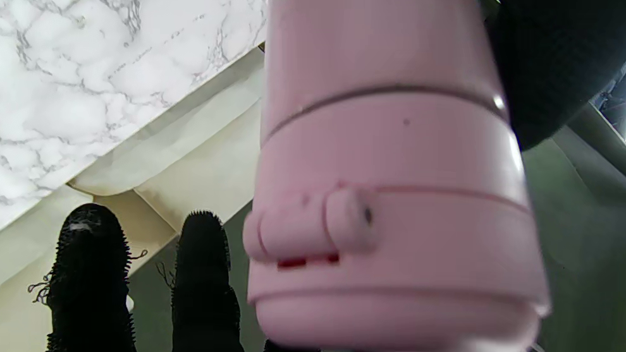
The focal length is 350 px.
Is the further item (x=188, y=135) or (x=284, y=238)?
(x=188, y=135)

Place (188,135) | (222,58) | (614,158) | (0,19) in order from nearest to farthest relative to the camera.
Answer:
(0,19), (222,58), (188,135), (614,158)

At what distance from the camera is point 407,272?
64 millimetres

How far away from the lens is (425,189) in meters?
0.07

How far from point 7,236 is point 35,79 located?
0.34m

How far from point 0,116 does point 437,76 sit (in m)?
0.31

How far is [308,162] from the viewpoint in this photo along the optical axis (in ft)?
0.24

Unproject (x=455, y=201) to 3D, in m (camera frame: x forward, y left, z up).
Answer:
(0.067, -0.027, -0.005)

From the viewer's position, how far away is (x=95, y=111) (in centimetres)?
33.9

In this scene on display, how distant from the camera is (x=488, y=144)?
2.90 inches

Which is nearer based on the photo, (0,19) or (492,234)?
(492,234)

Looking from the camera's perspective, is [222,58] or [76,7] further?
[222,58]

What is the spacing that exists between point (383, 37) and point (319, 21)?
0.02m

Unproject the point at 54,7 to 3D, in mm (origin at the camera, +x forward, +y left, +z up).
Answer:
(217, 168, 109)

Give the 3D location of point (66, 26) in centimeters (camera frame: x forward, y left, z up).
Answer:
(23.6, 17.3, 10.5)

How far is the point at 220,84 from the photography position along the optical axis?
677mm

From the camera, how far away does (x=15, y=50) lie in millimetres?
216

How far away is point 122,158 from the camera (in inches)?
21.96

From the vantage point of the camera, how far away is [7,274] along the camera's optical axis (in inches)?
17.11

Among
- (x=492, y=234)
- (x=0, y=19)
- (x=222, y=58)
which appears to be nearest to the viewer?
(x=492, y=234)

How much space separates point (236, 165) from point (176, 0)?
37.7 centimetres

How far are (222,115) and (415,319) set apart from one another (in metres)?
0.65

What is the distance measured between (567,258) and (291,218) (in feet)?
3.33
